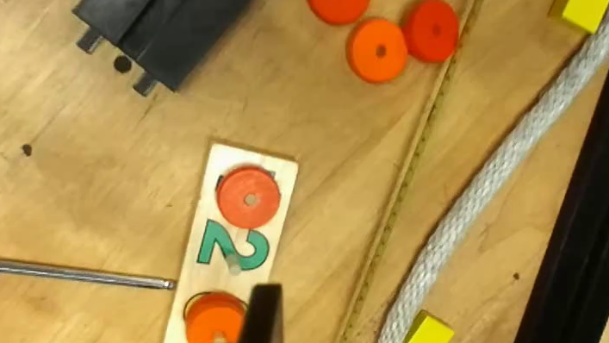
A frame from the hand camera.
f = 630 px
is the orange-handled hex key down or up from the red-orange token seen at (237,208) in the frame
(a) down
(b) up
(a) down
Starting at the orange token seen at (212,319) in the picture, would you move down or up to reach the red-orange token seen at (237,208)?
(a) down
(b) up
(b) up
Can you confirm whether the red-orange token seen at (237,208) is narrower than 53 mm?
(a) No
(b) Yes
(b) Yes
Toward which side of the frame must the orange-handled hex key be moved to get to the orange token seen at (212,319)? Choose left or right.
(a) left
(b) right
(b) right
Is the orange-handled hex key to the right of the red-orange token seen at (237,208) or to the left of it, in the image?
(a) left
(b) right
(a) left
